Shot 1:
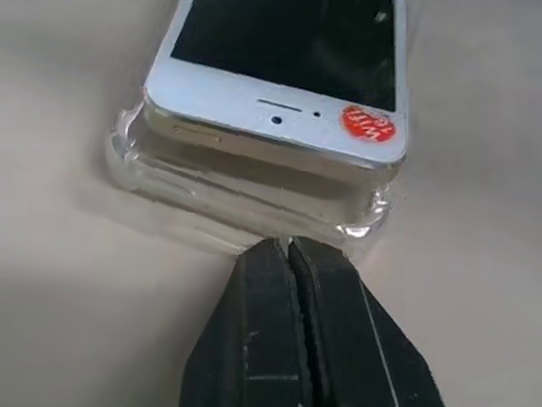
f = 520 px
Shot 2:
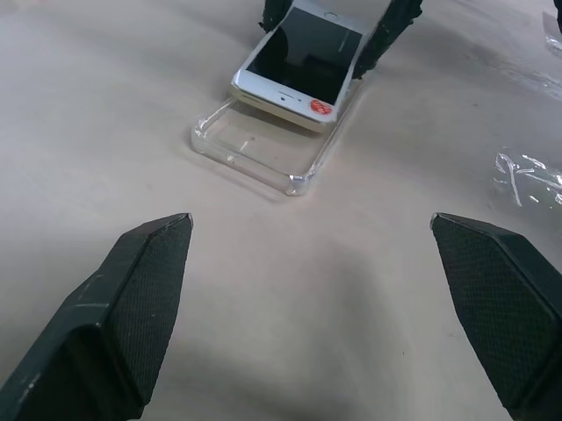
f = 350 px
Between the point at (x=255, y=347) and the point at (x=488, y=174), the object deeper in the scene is the point at (x=488, y=174).
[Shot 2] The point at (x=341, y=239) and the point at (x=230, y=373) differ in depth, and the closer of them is the point at (x=230, y=373).
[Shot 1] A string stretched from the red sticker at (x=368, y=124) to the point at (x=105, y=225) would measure 5.8 centimetres.
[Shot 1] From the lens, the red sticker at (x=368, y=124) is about 11.0 centimetres away.
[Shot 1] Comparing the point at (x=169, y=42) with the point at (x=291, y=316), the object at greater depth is the point at (x=169, y=42).
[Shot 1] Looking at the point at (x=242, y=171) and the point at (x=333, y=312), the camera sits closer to the point at (x=333, y=312).
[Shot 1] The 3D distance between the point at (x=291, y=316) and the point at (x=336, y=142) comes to 4.7 centimetres.
